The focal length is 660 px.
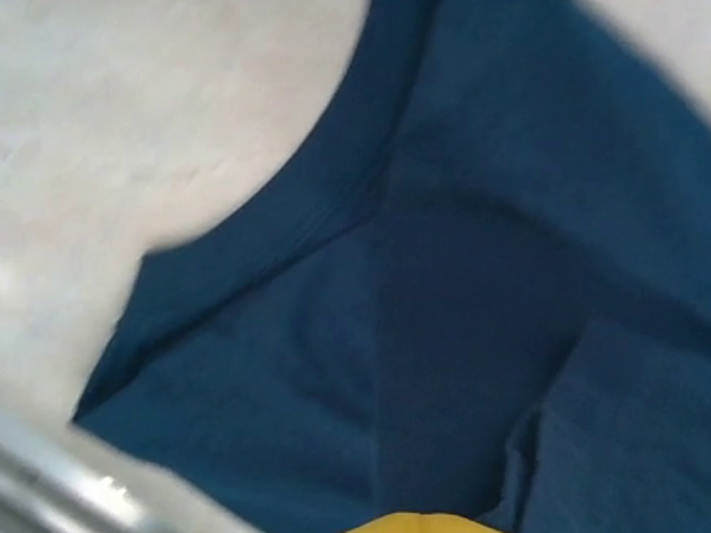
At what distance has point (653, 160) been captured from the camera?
239 mm

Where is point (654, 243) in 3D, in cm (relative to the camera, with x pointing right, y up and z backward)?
(11.2, 0.9, -23.7)

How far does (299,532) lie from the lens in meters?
0.248

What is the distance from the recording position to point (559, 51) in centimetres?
24.0

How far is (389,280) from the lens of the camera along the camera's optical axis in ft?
0.798

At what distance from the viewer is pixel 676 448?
0.238m

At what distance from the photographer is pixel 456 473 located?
9.53 inches

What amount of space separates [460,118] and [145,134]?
114 millimetres

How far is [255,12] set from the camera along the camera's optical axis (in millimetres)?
246

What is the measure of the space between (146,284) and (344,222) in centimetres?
7.4

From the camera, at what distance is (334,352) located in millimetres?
245

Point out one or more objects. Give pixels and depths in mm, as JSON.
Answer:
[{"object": "navy t-shirt", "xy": [596, 284], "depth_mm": 240}, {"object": "metal rail", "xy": [41, 501], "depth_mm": 275}]

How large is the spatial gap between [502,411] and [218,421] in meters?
0.104

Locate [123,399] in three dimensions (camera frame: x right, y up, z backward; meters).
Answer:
(-0.080, -0.046, -0.233)

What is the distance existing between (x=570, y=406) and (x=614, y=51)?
0.442 ft
